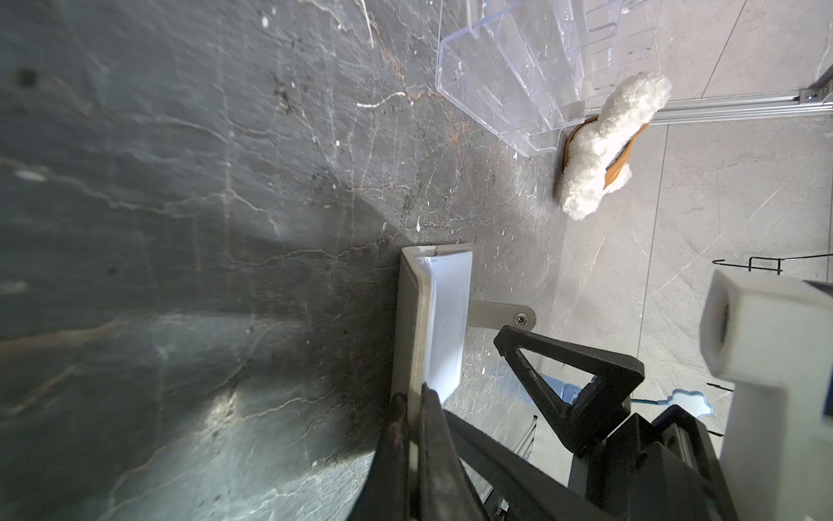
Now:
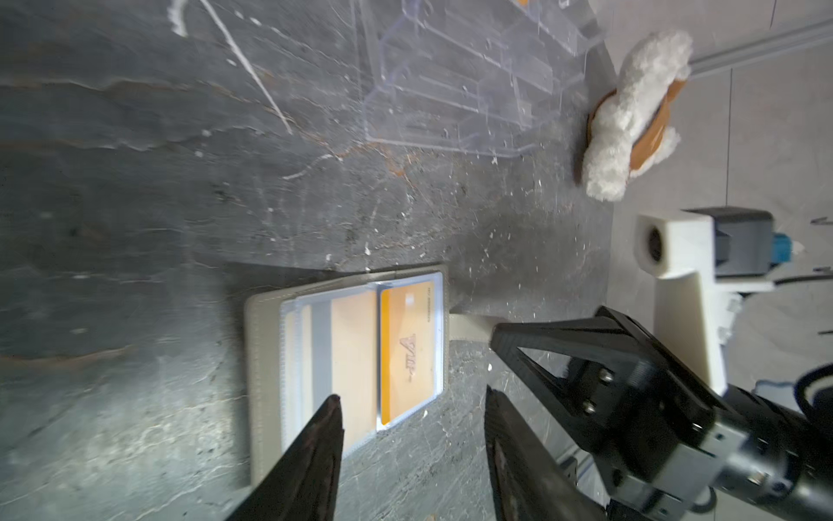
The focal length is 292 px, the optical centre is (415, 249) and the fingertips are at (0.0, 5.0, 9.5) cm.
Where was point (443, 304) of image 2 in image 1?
[469, 295]
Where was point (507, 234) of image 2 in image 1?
[512, 235]
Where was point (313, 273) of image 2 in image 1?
[368, 244]
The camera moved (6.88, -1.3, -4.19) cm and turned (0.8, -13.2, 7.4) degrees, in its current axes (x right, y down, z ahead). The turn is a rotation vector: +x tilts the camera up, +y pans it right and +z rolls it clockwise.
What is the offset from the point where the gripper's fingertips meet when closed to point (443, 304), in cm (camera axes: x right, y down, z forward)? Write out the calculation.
Same point in image 1: (469, 295)
Lens distortion: small
With the camera's turn undone = (469, 295) rotated by (-0.8, 13.2, -7.4) degrees = (549, 290)
Disparity in x = 549 - 443 = 106 px
Pixels from centre = 549 - 415 = 134 px
Depth = (focal length * move right - pixels from centre * move ahead) / disparity = (292 * 6.88 - 134 * (-4.19)) / 106 = (2008.96 - (-561.46)) / 106 = 2570.42 / 106 = 24.2 cm
Right of the camera: about 2.3 cm
Down from the camera: about 4.3 cm
From the fingertips = (right, down, depth) - fingertips = (2.3, 4.3, 24.2) - (0.0, 5.0, 9.5) = (2.3, -0.7, 14.7) cm
Is that point where the fingertips would close? no
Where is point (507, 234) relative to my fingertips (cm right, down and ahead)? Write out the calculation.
Same point in image 1: (512, 235)
Lens distortion: small
With the camera's turn undone = (512, 235) rotated by (-0.8, 13.2, -7.4) degrees = (591, 219)
Disparity in x = 591 - 507 = 84 px
Pixels from centre = 591 - 415 = 176 px
Depth = (focal length * move right - pixels from centre * move ahead) / disparity = (292 * 6.88 - 176 * (-4.19)) / 84 = (2008.96 - (-737.44)) / 84 = 2746.4 / 84 = 32.7 cm
Right of the camera = (x - centre x) * depth / focal length = (507 - 415) * 32.7 / 292 = 10.3 cm
Down from the camera = (y - centre y) * depth / focal length = (234 - 249) * 32.7 / 292 = -1.7 cm
From the fingertips = (right, down, depth) - fingertips = (10.3, -1.7, 32.7) - (0.0, 5.0, 9.5) = (10.3, -6.7, 23.2) cm
Is that point where the fingertips would close? no
